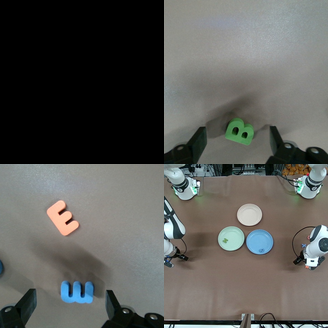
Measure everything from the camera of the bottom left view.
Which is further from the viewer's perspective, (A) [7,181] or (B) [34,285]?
(B) [34,285]

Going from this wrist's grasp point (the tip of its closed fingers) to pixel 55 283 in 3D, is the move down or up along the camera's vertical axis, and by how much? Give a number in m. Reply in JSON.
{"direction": "up", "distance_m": 0.020}

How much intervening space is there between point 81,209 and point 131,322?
108mm

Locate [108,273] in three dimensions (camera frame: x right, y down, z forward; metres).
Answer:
(0.030, 0.032, 0.152)

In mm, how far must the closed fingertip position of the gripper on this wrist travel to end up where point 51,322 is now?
42

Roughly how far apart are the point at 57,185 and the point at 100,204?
0.048 metres

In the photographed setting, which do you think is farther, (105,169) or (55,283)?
(55,283)

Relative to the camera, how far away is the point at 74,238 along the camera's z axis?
14.3 cm

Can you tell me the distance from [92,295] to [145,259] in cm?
7.2

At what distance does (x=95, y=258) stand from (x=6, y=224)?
0.103m

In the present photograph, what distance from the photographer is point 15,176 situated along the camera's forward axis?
0.129 m

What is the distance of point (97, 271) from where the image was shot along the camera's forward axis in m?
0.151

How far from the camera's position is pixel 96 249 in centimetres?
14.6

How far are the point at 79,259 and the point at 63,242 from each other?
1.05 inches

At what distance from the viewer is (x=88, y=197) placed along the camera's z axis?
0.441 ft

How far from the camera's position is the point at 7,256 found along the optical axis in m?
0.146

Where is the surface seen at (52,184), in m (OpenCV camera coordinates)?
(-0.030, -0.061, 0.131)

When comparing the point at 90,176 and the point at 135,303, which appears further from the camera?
the point at 135,303

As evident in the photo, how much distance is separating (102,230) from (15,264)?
4.13 inches

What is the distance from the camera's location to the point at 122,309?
0.361ft

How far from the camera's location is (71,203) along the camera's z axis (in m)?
0.135

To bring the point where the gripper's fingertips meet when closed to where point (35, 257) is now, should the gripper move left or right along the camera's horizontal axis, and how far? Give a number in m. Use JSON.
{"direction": "left", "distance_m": 0.038}

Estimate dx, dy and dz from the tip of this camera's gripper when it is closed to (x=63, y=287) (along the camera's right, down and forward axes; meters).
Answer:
(-0.008, -0.017, -0.016)

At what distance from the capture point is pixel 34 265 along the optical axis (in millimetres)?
149

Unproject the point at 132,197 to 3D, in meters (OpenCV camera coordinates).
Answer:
(0.051, -0.049, 0.135)
